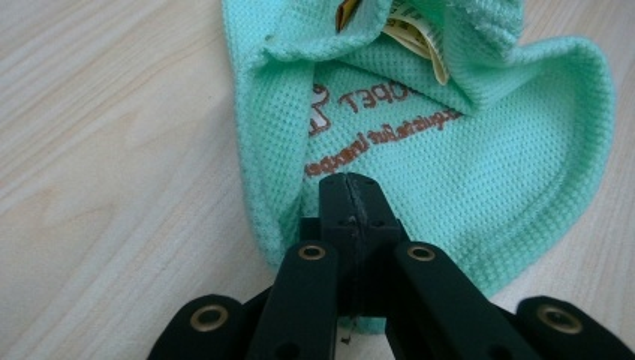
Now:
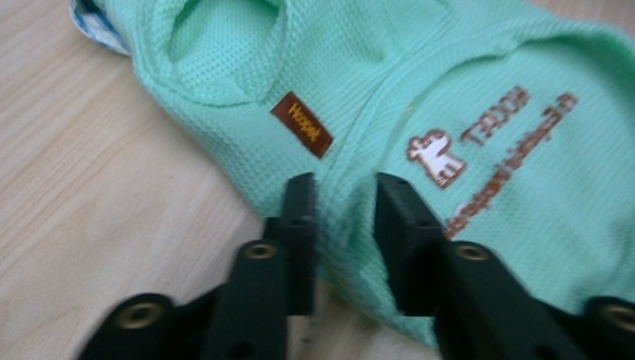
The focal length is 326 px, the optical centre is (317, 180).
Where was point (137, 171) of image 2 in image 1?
[177, 89]
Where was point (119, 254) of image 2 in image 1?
[154, 161]
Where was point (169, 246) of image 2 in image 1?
[203, 160]
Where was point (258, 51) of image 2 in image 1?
out of view
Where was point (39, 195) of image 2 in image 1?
[85, 101]
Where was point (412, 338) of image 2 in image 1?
hidden
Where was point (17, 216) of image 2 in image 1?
[63, 117]
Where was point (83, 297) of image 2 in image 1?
[117, 196]
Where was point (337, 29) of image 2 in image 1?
out of view
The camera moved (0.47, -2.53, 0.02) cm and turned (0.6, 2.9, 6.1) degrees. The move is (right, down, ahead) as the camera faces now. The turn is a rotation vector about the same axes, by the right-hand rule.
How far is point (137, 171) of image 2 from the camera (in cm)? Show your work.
In image 1: (177, 89)
Lens distortion: small
Corrected for the turn = (177, 89) rotated by (-0.6, -2.9, -6.1) degrees = (148, 107)
Parallax in y = 107 − 171 = -64 px
Pixels from centre = 107 − 180 = -73 px
Depth = (focal length × move down − pixels from centre × move ahead) / parallax = (326 × (-2.53) − (-73) × 0.02) / (-64) = (-824.78 − (-1.46)) / (-64) = -823.32 / (-64) = 12.9 cm
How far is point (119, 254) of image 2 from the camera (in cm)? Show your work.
In image 1: (154, 161)
Lens distortion: small
Corrected for the turn = (154, 161) rotated by (-0.6, -2.9, -6.1) degrees = (132, 183)
Parallax in y = 183 − 254 = -71 px
Pixels from centre = 183 − 180 = 3 px
Depth = (focal length × move down − pixels from centre × move ahead) / parallax = (326 × (-2.53) − 3 × 0.02) / (-71) = (-824.78 − 0.06) / (-71) = -824.84 / (-71) = 11.6 cm
